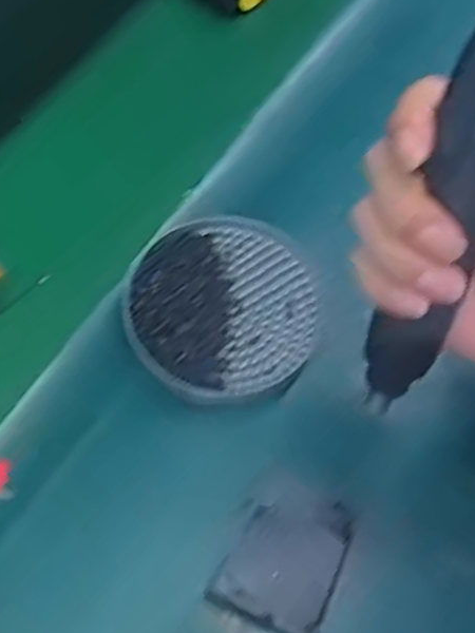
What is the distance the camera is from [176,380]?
17.93 inches

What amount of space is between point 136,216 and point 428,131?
400mm

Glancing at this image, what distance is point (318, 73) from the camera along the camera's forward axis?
0.490 meters

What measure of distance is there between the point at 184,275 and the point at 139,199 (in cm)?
18.9

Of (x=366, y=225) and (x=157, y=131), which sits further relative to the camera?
(x=157, y=131)

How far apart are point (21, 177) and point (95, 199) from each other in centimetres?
6.7

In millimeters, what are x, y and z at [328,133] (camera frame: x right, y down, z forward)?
(58, -117, 519)

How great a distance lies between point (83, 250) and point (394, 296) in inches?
16.54

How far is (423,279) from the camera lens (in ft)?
1.046

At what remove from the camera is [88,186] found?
0.664 meters

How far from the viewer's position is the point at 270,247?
1.658 feet

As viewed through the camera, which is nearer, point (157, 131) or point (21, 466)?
point (21, 466)

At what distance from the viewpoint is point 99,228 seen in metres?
0.681

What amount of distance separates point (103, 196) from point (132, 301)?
0.706ft

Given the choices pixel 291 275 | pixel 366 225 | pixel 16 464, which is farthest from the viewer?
pixel 291 275

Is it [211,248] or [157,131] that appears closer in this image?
[211,248]

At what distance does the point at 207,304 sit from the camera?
48.3 centimetres

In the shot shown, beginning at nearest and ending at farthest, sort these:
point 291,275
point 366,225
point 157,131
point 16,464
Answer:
point 366,225 < point 16,464 < point 291,275 < point 157,131

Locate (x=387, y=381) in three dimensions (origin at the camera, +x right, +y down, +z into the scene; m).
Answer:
(0.067, 0.028, 0.370)

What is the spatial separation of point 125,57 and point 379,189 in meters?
0.330

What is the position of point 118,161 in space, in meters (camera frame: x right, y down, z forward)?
(-0.094, -0.123, 0.642)

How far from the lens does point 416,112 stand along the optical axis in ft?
0.967

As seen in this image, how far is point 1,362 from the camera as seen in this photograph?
28.82 inches
